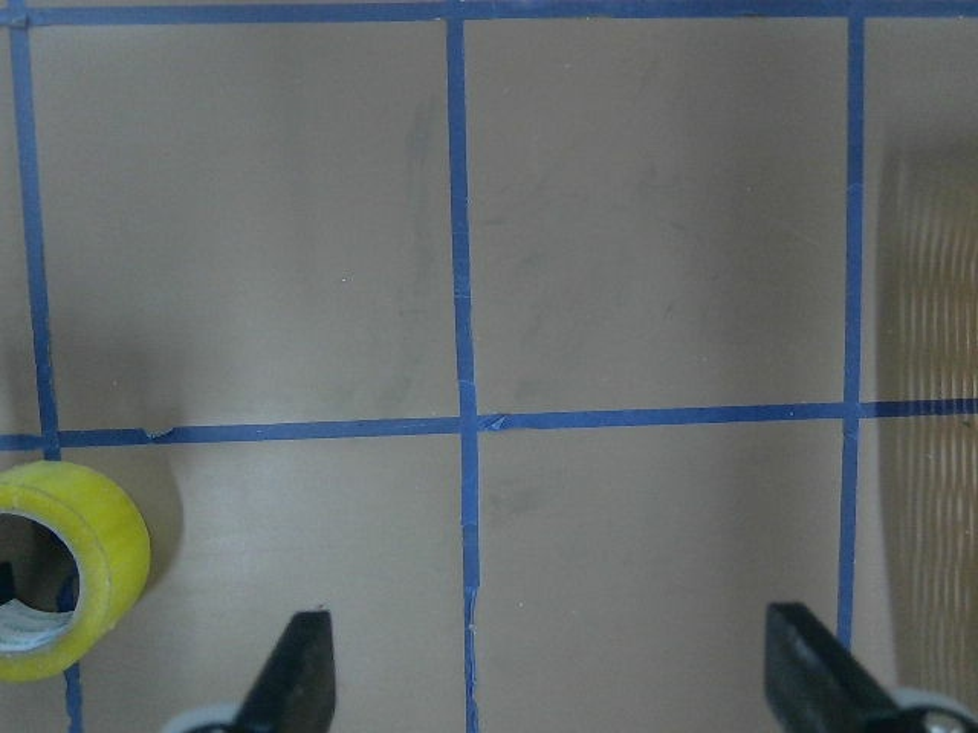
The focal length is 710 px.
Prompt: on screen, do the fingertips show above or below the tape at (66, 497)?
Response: Below

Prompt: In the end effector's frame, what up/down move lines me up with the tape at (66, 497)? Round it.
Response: 4 cm down

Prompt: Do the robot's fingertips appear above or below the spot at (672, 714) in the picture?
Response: Above

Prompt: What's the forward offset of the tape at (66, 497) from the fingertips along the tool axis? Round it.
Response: Approximately 22 cm

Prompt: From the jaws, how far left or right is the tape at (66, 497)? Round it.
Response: 24 cm to the left

